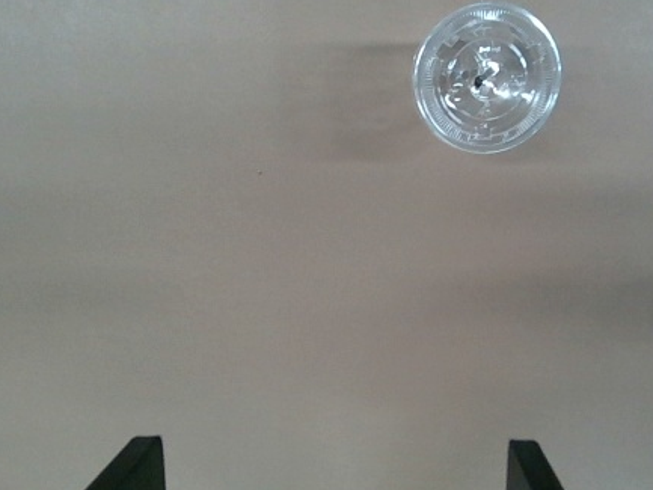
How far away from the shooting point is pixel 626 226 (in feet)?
1.79

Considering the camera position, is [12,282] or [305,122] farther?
[12,282]

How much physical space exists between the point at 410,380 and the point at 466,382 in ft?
0.19

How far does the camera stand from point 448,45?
1.233 feet

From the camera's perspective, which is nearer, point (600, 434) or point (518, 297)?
point (518, 297)

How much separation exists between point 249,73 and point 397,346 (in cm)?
30.2

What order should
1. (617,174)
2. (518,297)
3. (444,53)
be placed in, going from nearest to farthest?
1. (444,53)
2. (617,174)
3. (518,297)

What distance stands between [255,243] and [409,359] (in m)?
0.20

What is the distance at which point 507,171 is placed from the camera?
537 millimetres

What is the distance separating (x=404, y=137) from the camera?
1.752ft

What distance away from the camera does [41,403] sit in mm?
643

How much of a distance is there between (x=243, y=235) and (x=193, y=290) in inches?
3.03

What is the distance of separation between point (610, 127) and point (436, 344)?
0.888 feet

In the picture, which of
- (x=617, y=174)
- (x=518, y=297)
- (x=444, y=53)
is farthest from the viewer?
(x=518, y=297)

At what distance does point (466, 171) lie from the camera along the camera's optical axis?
0.54 m

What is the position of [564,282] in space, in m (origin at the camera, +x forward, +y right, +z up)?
(0.567, 0.239, -0.038)

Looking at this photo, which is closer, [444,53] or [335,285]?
[444,53]

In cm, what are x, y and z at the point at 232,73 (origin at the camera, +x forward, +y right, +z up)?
(52.7, -8.2, 15.3)

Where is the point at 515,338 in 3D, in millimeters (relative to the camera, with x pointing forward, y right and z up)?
(589, 195, -97)

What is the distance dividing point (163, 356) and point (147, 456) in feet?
1.62

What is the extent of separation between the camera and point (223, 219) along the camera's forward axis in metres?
0.57

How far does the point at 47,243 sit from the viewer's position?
587mm

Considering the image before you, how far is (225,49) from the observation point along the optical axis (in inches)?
20.51
